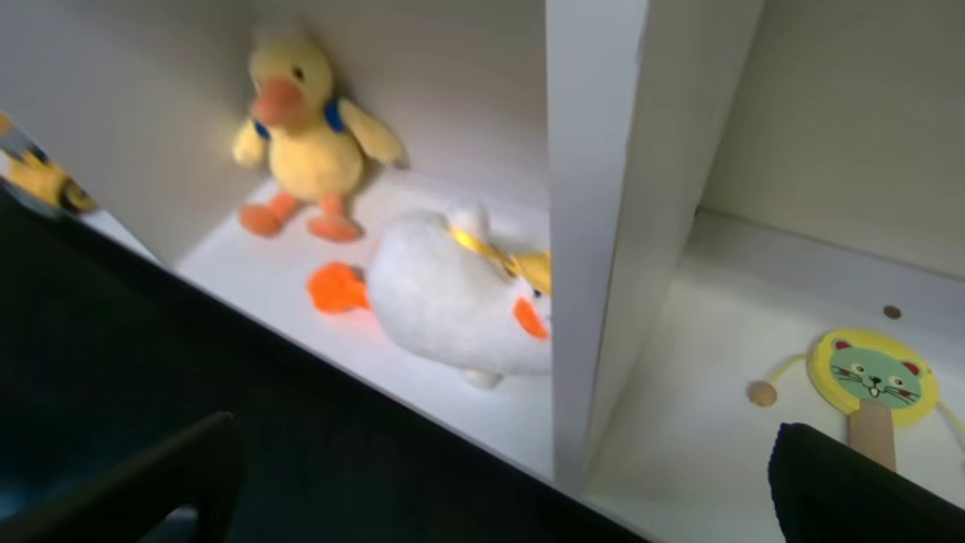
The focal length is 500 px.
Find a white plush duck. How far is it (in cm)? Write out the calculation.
Pixel: (451, 302)
Edges: (415, 354), (483, 212)
Size in pixels = sqrt((483 - 415)^2 + (354 - 212)^2) = 157 px
Real size: about 7.9 cm
Distance = focal length * real size / size in pixels = 500 * 7.9 / 157 = 25.2 cm
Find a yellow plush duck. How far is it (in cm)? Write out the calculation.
Pixel: (309, 128)
Edges: (315, 234), (326, 55)
Size in pixels = sqrt((326 - 315)^2 + (234 - 55)^2) = 179 px
Real size: about 11.7 cm
Distance = focal length * real size / size in pixels = 500 * 11.7 / 179 = 32.7 cm
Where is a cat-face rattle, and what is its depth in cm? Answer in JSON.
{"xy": [864, 383], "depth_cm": 23.8}
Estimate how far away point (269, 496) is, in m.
0.32
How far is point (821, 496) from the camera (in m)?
0.08
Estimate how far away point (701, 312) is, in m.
0.28
